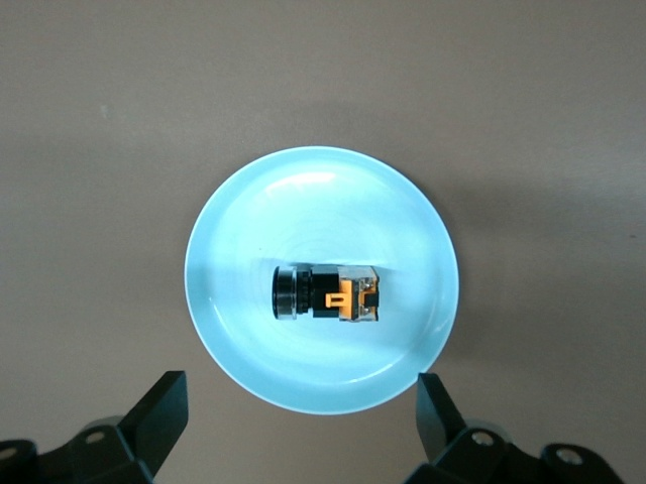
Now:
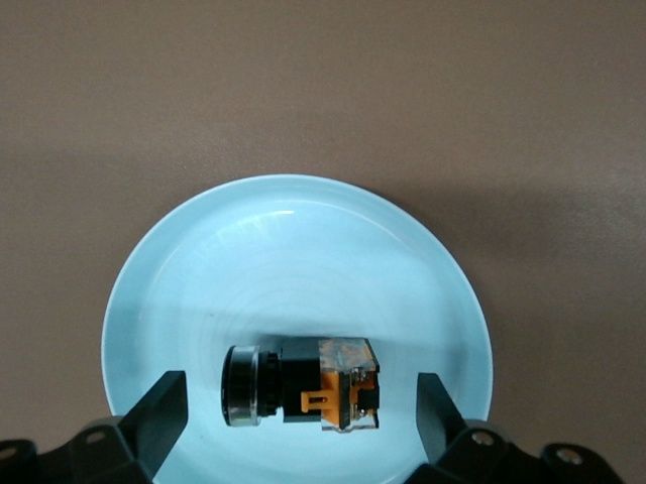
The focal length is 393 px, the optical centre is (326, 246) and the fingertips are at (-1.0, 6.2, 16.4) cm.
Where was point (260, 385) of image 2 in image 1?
[298, 291]
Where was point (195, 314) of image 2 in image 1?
[249, 247]
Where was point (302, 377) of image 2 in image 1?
[327, 285]
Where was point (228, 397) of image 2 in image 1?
[277, 298]
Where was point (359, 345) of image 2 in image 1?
[366, 269]
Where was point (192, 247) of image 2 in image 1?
[247, 200]
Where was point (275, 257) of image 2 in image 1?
[307, 207]
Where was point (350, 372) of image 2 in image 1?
[359, 281]
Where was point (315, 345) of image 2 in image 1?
[335, 267]
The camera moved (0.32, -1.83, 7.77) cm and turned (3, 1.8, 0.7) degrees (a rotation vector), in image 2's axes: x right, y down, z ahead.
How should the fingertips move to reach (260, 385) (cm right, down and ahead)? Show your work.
In image 1: (298, 291)
Lens distortion: small
With the camera's turn undone = (298, 291) rotated by (-3, -1.8, -0.7) degrees = (286, 313)
Shift in y = 313 − 385 = -72 px
Pixels from centre = 313 − 246 = 67 px
Depth = (focal length × move down − pixels from centre × move ahead) ÷ shift = (393 × (-1.83) − 67 × 7.77) ÷ (-72) = (-719.19 − 520.59) ÷ (-72) = -1239.78 ÷ (-72) = 17.2 cm
Right of the camera = (x − centre x) × depth ÷ focal length = (260 − 326) × 17.2 ÷ 393 = -2.9 cm
Down from the camera = (y − centre y) × depth ÷ focal length = (385 − 246) × 17.2 ÷ 393 = 6.1 cm
From the fingertips = (right, down, depth) − fingertips = (-2.9, 6.1, 17.2) − (-1.0, 6.2, 16.4) = (-1.9, -0.1, 0.8) cm
Between the fingers? maybe
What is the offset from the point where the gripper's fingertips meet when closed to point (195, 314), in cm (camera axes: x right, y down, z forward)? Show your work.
In image 1: (249, 247)
Lens distortion: small
With the camera's turn undone = (249, 247) rotated by (-3, -1.8, -0.7) degrees = (236, 269)
Shift in y = 269 − 314 = -45 px
Pixels from centre = 269 − 246 = 23 px
Depth = (focal length × move down − pixels from centre × move ahead) ÷ shift = (393 × (-1.83) − 23 × 7.77) ÷ (-45) = (-719.19 − 178.71) ÷ (-45) = -897.9 ÷ (-45) = 20.0 cm
Right of the camera = (x − centre x) × depth ÷ focal length = (195 − 326) × 20.0 ÷ 393 = -6.7 cm
Down from the camera = (y − centre y) × depth ÷ focal length = (314 − 246) × 20.0 ÷ 393 = 3.5 cm
From the fingertips = (right, down, depth) − fingertips = (-6.7, 3.5, 20.0) − (-1.0, 6.2, 16.4) = (-5.7, -2.7, 3.6) cm
Between the fingers? no
